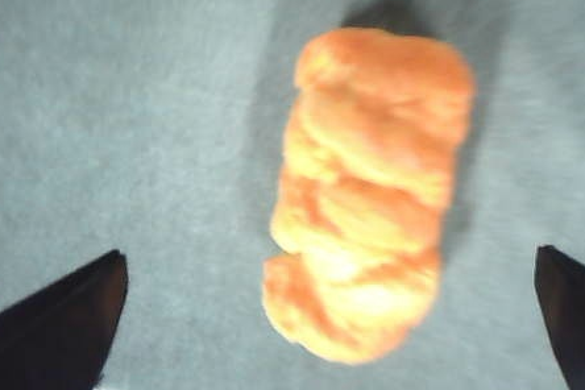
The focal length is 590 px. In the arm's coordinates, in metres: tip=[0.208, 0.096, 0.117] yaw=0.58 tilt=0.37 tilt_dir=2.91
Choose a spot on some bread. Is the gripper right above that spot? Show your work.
Bread: pixel (366, 193)
Spot straight below the gripper: (386, 200)
Error right in the picture ≈ -0.006 m
Error up in the picture ≈ 0.002 m
Picture right, in the arm's axes = (cos(yaw), sin(yaw)) = (cos(0.58), sin(0.58)) = (0.836, 0.548)
Picture up, in the arm's axes = (-sin(yaw), cos(yaw)) = (-0.548, 0.836)
Move = error right × picture right + error up × picture up = -0.006 × (0.836, 0.548) + 0.002 × (-0.548, 0.836) = (-0.006, -0.002) m
Target = tip + move = (0.208, 0.096) + (-0.006, -0.002) = (0.202, 0.094) m
Distance to move = √((-0.006)² + (-0.002)²) = 0.006 m
Lined up (within 0.02 m)? 0.006 < 0.02, so yes
